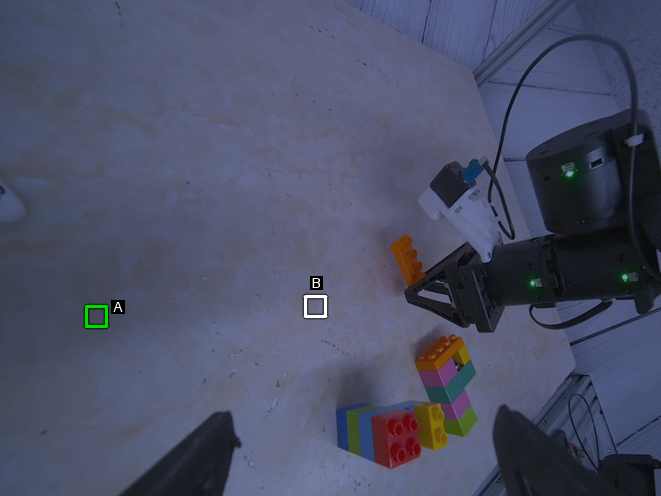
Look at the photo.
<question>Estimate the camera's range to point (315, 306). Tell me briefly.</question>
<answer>Somewhere near 0.281 metres.</answer>
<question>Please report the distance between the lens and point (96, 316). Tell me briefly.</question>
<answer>0.202 metres from the camera.</answer>
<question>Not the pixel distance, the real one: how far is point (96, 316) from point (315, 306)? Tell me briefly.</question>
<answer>They're about 0.164 metres apart.</answer>
